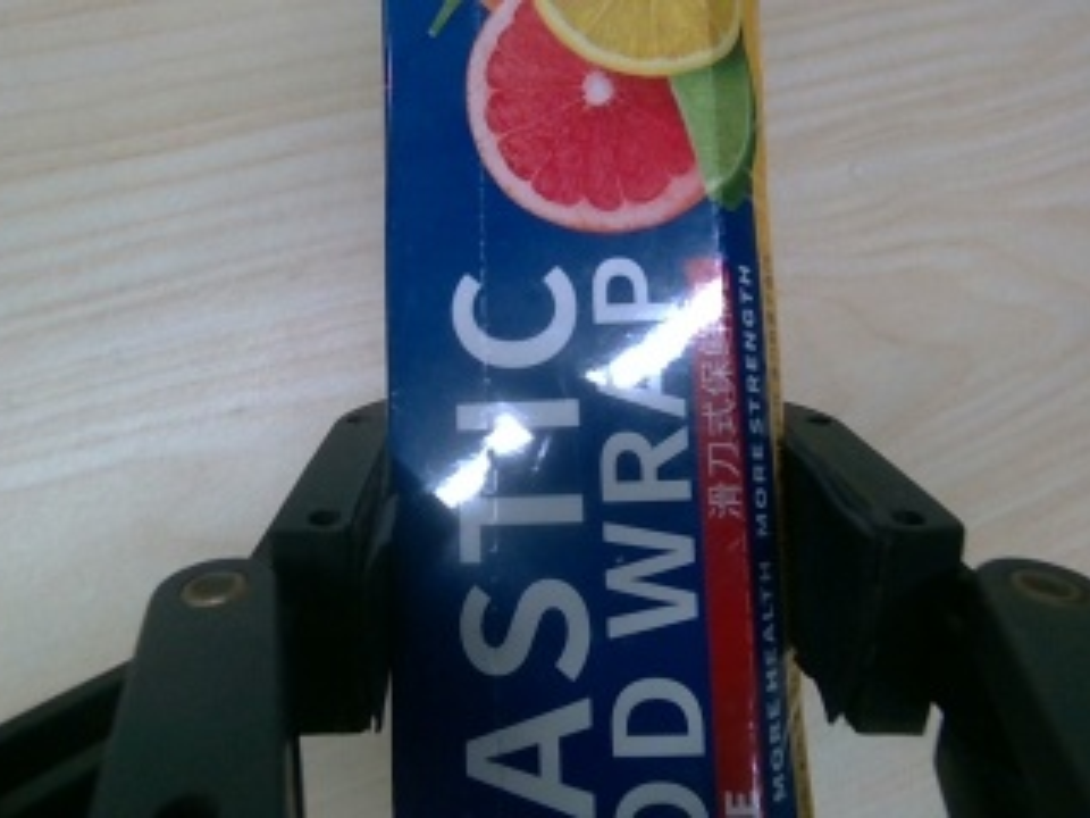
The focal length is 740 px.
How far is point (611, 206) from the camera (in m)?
0.084
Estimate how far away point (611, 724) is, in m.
0.076
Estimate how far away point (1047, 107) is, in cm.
16.6
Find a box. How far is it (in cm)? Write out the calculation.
Location: (594, 700)
Edges: (389, 410), (774, 406)
Size in the image = √((774 - 389)² + (410 - 406)²) = 385 px
Actual size ≈ 4.3 cm
Distance from the camera = focal length × actual size / size in the image = 740 × 4.3 / 385 = 8.3 cm
